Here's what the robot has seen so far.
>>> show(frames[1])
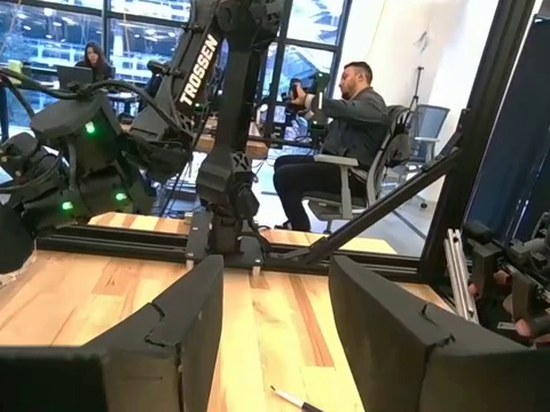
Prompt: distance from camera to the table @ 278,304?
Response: Its depth is about 53.2 centimeters.

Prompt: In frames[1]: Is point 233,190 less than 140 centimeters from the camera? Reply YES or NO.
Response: YES.

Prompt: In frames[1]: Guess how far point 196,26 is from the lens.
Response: Approximately 45.2 centimeters.

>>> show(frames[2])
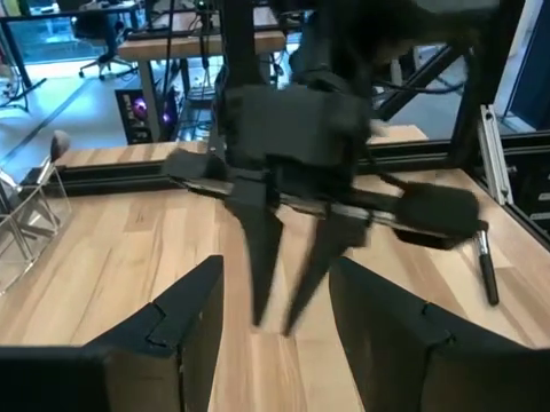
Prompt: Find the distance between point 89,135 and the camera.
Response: Roughly 280.2 centimeters.

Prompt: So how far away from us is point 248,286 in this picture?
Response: Somewhere near 42.9 centimeters.

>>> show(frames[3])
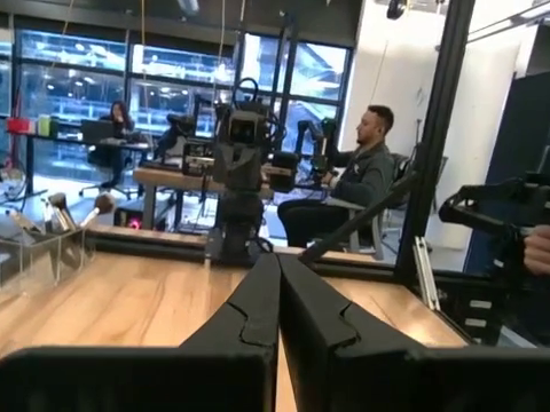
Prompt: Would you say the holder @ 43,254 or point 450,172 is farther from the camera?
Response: Point 450,172, it's more distant.

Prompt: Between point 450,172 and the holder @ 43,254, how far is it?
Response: The distance is about 402.6 centimeters.

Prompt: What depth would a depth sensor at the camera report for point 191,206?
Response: About 324.9 centimeters from the camera.

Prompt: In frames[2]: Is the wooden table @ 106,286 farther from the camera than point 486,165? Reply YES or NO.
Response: NO.

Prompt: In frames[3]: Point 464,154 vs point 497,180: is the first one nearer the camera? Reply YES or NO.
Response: NO.

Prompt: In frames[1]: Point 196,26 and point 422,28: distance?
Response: ~410.8 centimeters

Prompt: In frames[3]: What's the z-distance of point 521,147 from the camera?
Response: 266.1 centimeters from the camera.

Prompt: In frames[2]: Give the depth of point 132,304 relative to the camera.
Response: The depth is 40.7 centimeters.

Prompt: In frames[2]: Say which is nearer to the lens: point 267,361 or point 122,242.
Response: Point 267,361 is closest.

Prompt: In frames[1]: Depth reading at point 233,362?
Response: Somewhere near 40.4 centimeters.

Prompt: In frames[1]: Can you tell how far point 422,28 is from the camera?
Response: Estimated at 389.0 centimeters.

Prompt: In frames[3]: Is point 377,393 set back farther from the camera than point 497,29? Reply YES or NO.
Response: NO.

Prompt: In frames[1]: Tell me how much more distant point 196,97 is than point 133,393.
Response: Approximately 41.0 centimeters.

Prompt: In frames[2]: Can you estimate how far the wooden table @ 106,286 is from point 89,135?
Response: Close to 276.0 centimeters.

